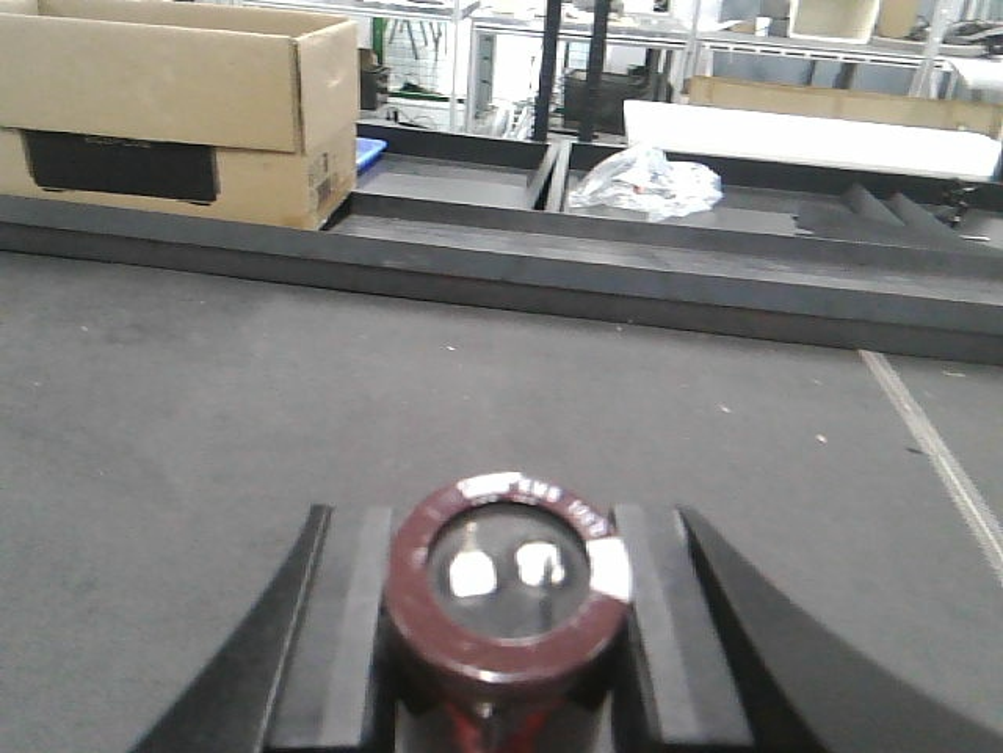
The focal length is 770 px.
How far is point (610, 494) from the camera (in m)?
0.66
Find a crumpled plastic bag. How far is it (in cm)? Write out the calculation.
Pixel: (643, 182)
Endpoints: (588, 172), (721, 193)
Size in the image = sqrt((721 - 588)^2 + (193 - 172)^2) = 135 px
True size: about 26.5 cm
Depth = focal length * true size / size in the image = 770 * 26.5 / 135 = 151.1 cm
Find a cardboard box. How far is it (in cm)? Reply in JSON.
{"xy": [173, 101], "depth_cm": 88.2}
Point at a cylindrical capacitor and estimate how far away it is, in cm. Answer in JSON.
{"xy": [511, 582], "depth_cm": 9.1}
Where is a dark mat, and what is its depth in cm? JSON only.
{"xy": [188, 408], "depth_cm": 73.3}
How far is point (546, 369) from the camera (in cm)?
83.7
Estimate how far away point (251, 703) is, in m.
0.07
